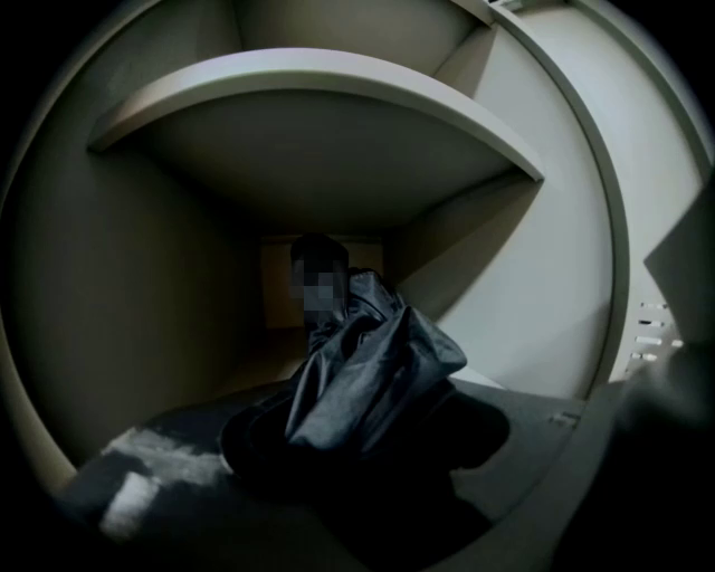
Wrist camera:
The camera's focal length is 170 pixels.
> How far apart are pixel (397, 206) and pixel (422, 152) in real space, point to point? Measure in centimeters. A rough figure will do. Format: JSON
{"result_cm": 12}
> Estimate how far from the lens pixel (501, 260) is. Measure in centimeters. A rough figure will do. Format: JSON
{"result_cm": 14}
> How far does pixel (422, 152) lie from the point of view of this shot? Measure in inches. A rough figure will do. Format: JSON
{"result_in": 4}
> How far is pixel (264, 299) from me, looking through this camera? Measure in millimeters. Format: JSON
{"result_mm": 334}
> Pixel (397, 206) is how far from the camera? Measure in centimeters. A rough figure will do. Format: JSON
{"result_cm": 23}
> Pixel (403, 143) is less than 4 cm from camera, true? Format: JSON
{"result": false}
